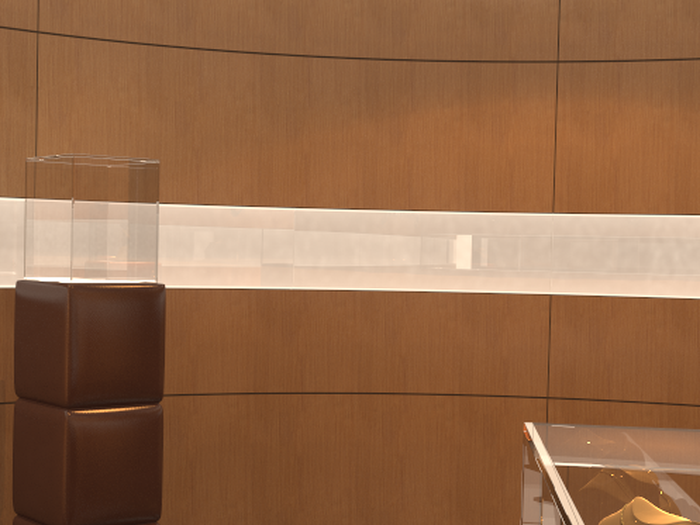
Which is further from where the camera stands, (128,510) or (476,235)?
(476,235)

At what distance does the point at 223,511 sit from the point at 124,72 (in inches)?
85.5

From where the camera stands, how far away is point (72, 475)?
4741 mm

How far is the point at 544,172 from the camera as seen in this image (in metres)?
6.30

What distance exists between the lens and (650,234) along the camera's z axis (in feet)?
20.4

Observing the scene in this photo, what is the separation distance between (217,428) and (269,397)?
302mm

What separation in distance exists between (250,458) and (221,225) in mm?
1153

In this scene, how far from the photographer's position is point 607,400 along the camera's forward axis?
20.6 feet

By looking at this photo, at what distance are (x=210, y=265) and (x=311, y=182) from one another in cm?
66

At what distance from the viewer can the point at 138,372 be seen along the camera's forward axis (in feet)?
16.2

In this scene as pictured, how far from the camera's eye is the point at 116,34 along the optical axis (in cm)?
577

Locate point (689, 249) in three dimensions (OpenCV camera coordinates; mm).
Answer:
(1628, -59, 6176)

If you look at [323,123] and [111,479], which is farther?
[323,123]

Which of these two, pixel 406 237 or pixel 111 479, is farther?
pixel 406 237

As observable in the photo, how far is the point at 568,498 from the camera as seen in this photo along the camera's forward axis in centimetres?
221

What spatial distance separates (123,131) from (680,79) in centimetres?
268

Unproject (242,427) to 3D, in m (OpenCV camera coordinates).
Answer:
(-0.53, 0.81, 6.10)

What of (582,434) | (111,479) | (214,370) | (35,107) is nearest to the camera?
(582,434)

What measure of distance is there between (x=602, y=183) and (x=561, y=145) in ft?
0.89

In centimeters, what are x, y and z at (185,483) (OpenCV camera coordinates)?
(-80, 107, 598)

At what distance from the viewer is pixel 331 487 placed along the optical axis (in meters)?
6.24

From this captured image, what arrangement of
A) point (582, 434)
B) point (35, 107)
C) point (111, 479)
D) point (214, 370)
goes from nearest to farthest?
point (582, 434) → point (111, 479) → point (35, 107) → point (214, 370)

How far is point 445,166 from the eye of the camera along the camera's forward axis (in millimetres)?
6300
